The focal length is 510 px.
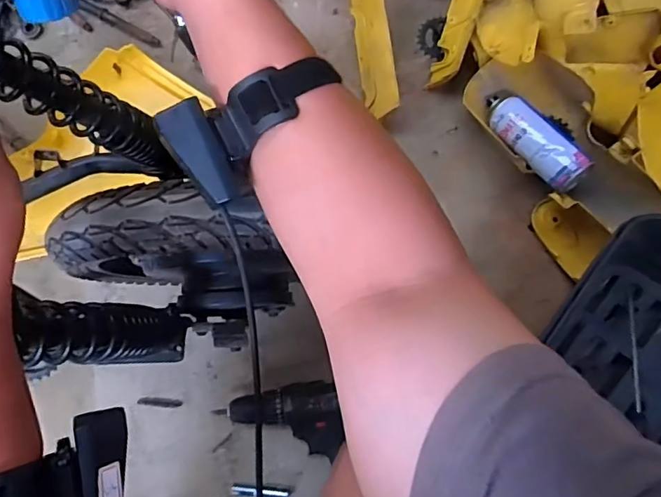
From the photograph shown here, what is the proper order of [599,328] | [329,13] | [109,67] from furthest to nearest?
[329,13]
[109,67]
[599,328]

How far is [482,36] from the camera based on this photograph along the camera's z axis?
0.798 m

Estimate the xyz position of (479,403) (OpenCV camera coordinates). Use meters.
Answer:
(0.063, 0.064, 0.229)

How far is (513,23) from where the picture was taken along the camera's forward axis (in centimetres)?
76.5

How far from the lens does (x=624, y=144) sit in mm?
749

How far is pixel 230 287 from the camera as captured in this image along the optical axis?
0.563 meters

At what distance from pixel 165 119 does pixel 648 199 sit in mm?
708

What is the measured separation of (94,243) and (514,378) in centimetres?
35.4

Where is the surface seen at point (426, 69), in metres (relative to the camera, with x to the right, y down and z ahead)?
(0.164, -0.309, 0.857)

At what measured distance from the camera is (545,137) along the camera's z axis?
74.1 centimetres

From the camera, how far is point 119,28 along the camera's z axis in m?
0.862

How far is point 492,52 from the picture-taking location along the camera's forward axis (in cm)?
78.2

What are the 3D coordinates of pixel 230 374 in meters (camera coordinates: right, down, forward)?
(-0.147, 0.180, 0.772)

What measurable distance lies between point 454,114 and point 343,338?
2.111 feet

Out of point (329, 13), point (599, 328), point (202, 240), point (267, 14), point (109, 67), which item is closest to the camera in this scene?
point (267, 14)

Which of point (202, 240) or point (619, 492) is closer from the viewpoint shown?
point (619, 492)

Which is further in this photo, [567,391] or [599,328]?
[599,328]

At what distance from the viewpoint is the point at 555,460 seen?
212mm

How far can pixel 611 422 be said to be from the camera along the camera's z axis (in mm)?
238

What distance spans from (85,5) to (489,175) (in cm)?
76.9

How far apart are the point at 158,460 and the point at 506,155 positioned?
0.690 m

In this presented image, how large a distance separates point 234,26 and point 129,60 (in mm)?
599

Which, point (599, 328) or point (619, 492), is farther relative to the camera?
point (599, 328)
